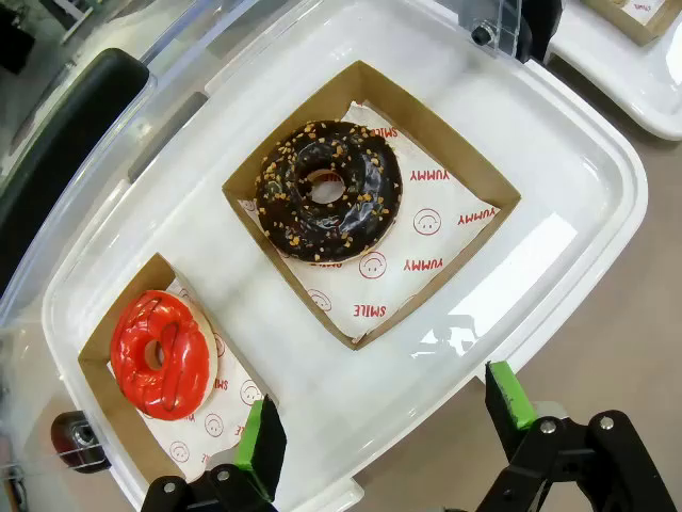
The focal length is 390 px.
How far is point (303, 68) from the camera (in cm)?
28.1
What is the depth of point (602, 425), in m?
0.078
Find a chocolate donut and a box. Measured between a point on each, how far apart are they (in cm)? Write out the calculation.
Chocolate donut: at (339, 229), depth ≈ 22.2 cm
Box: at (360, 84), depth ≈ 24.7 cm
Gap in the image plane ≈ 10.4 cm
Depth gap = 24.7 - 22.2 = 2.5 cm
Total distance = √(gap in the image plane² + depth gap²) = √(10.4² + 2.5²) = 10.7 cm
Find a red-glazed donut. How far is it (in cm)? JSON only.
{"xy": [168, 392], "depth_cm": 23.3}
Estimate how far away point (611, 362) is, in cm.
20.6
